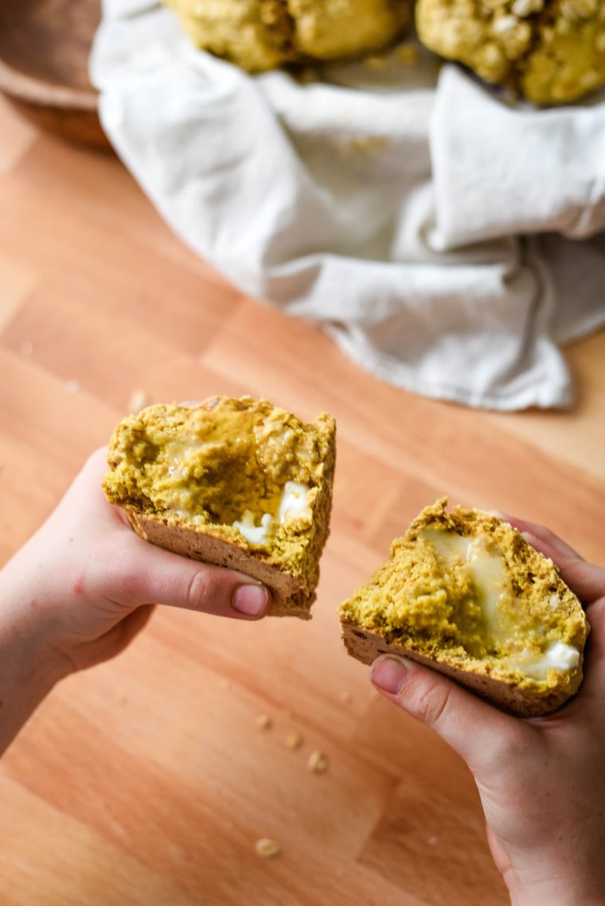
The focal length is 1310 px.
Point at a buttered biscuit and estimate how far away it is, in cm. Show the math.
Pixel: (474, 612)
Opposite edges: (381, 568), (580, 660)
Apparent size = √((580 - 381)² + (660 - 568)²) = 219 px
Real size ≈ 7.2 cm
Depth = focal length × real size / apparent size = 1310 × 7.2 / 219 = 43.1 cm
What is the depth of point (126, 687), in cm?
56.6
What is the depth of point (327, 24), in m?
0.590
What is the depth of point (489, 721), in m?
0.437
